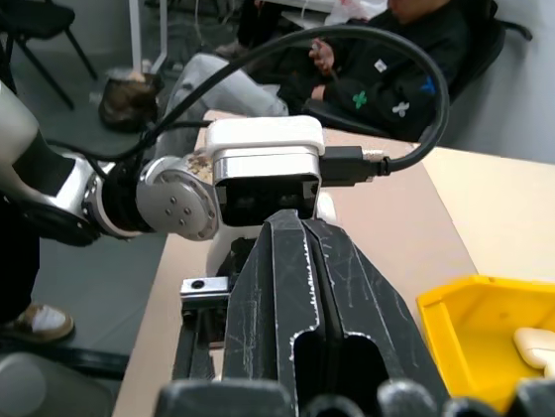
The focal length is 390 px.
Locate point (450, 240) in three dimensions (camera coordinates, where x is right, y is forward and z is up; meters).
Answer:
(0.241, 0.546, -0.045)

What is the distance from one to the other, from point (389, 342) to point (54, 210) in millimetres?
312

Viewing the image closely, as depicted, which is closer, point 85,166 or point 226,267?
point 226,267

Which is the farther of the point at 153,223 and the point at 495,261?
the point at 495,261

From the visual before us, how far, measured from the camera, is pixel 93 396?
450 mm

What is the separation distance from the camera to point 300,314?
6.0 cm

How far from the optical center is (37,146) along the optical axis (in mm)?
302

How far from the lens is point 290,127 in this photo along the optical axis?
0.17 meters

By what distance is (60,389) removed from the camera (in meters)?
0.41

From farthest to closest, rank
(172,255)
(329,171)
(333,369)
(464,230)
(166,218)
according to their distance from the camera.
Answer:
(464,230)
(172,255)
(166,218)
(329,171)
(333,369)

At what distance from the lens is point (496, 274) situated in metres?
0.51

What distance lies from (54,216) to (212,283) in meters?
0.21

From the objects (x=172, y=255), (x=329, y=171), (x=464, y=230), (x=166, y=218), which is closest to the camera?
(x=329, y=171)

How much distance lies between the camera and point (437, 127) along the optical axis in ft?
0.56

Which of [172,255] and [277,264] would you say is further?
[172,255]

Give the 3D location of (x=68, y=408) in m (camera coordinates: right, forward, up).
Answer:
(-0.223, 0.413, -0.214)

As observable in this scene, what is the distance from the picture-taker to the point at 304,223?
0.08 metres

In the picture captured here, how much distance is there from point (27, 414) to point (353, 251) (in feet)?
1.46

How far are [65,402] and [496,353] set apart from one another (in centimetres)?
45.3

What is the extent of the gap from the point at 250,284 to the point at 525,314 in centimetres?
41.8

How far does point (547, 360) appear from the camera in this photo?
38.6 cm

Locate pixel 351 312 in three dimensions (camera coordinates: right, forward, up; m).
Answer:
(0.012, 0.062, -0.016)
